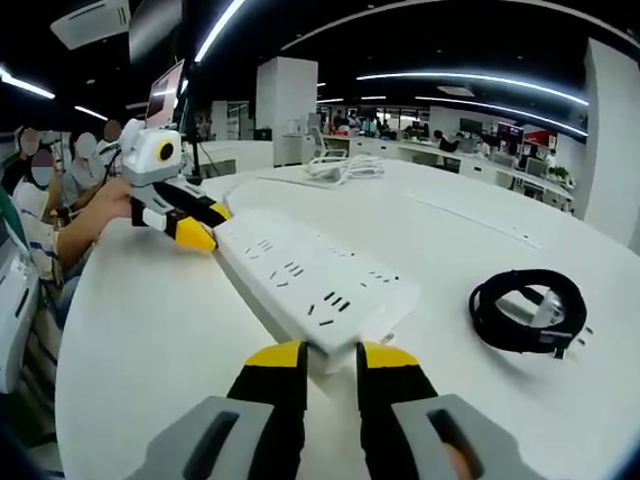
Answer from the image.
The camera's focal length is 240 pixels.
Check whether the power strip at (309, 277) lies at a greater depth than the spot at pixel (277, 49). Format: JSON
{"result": false}
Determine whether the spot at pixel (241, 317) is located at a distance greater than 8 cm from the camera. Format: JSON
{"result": true}
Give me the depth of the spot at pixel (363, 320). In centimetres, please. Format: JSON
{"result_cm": 12.7}
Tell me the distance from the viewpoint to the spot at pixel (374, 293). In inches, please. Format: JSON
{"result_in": 5.7}
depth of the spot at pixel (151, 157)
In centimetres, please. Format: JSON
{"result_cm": 22.2}
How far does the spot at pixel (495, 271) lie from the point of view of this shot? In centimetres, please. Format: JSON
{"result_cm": 21.5}
